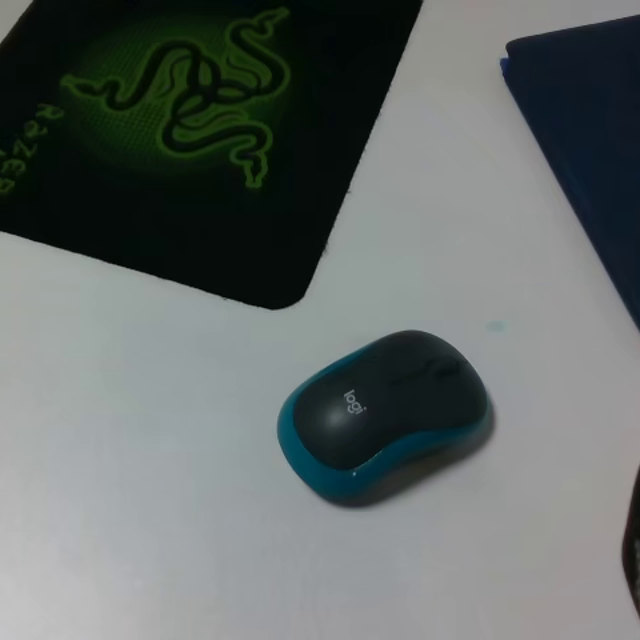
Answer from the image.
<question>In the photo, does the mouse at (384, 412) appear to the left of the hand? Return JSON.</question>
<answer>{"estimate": false}</answer>
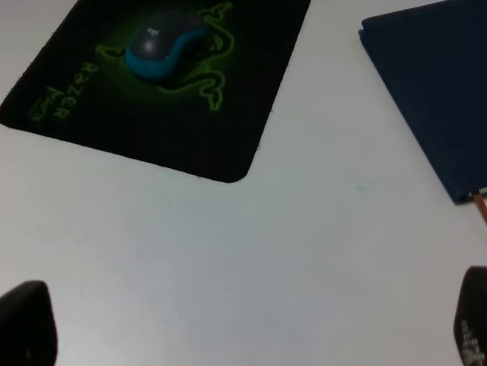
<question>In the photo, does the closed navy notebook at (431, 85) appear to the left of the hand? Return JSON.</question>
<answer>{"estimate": false}</answer>
